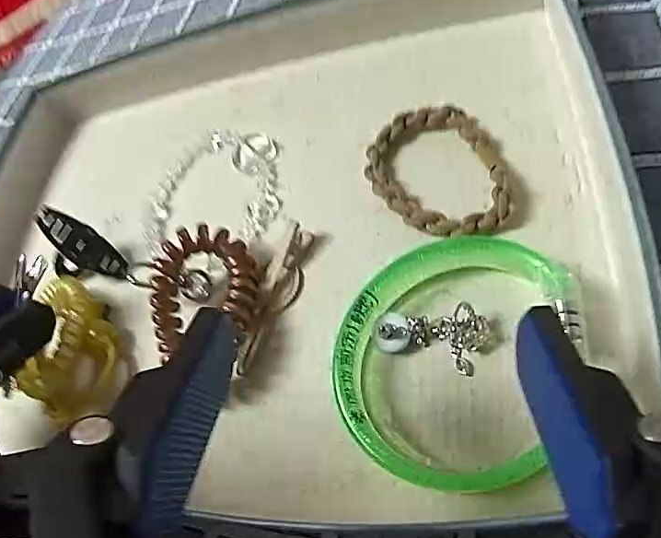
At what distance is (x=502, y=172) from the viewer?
18.3 cm

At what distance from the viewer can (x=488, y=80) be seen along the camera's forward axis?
0.214 meters

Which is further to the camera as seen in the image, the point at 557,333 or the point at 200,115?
the point at 200,115

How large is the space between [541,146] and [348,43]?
4.35 inches

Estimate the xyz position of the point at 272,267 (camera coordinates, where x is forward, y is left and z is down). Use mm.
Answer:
(201, 21, 0)

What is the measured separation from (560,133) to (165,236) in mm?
164

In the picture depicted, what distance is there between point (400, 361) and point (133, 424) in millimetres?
102

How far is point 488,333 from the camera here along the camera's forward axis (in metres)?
0.165

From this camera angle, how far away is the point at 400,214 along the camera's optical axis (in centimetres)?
19.5

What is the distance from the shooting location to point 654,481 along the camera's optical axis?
0.068 m

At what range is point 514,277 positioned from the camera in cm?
17.0

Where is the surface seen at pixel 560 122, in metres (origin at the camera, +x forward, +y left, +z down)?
(0.191, -0.084, -0.052)

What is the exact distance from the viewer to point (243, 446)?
6.97 inches

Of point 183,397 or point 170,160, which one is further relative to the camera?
point 170,160

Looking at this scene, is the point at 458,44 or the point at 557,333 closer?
the point at 557,333

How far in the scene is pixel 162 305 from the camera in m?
0.193
